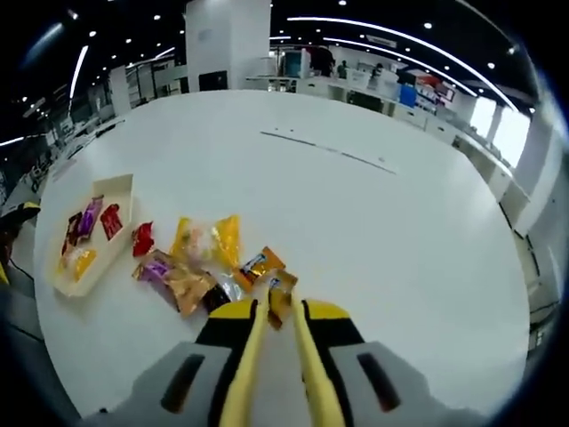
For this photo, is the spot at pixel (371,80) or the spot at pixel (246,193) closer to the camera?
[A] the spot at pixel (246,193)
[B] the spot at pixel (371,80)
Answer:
[A] the spot at pixel (246,193)
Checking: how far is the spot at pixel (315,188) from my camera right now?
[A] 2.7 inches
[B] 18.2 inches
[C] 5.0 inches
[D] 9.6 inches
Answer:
[D] 9.6 inches
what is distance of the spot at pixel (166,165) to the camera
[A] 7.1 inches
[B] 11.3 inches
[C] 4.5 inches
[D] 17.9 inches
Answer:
[B] 11.3 inches
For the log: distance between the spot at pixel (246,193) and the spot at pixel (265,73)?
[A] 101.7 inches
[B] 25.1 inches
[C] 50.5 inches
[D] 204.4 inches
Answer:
[A] 101.7 inches
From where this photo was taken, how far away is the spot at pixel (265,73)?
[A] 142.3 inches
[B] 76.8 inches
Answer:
[B] 76.8 inches
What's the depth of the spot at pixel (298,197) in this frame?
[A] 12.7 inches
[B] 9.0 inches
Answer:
[B] 9.0 inches
